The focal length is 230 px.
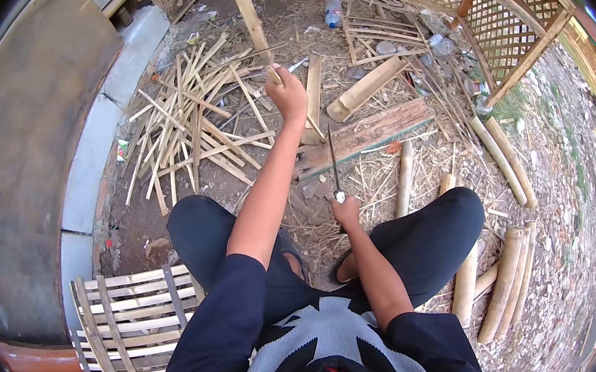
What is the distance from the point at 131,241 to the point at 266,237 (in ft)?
2.607

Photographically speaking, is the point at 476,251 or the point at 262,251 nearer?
the point at 262,251

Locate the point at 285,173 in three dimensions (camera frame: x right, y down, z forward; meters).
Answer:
(-0.021, -0.021, 0.378)

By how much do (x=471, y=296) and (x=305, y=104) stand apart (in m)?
0.874

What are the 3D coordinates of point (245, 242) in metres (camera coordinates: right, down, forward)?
(-0.080, 0.086, 0.327)

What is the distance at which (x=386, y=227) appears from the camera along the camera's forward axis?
566 millimetres

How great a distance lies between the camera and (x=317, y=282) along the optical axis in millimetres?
709

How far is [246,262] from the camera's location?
30.8 centimetres

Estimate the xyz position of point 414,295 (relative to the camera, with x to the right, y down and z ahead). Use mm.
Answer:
(248, 232, 388)

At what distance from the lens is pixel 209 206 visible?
36.4 centimetres

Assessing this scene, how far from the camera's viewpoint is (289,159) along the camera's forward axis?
1.257ft

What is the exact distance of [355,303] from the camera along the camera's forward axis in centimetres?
44.4

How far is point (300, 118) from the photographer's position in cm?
39.0

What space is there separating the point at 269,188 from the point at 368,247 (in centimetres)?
26.4

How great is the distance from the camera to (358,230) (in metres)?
0.519

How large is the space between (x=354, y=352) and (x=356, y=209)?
40.1 centimetres

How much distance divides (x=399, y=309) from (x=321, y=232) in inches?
17.84

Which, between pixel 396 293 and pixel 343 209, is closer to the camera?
pixel 396 293

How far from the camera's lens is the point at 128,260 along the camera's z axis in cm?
73.9

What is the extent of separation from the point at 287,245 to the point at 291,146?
42.0cm
